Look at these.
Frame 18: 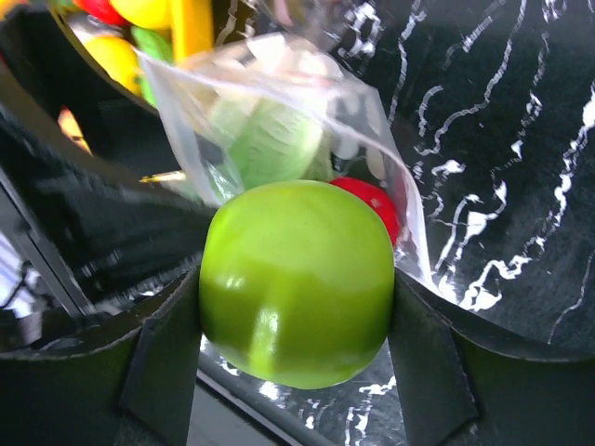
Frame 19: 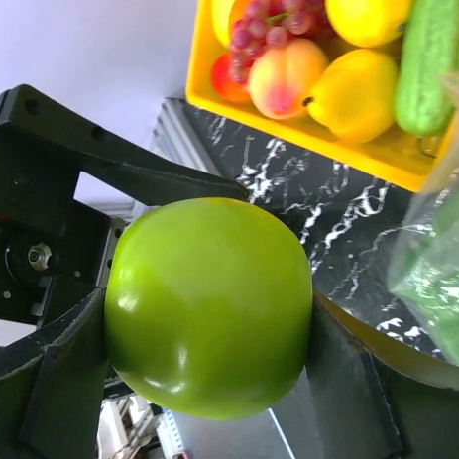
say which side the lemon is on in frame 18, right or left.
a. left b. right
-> a
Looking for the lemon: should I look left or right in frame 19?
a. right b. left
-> a
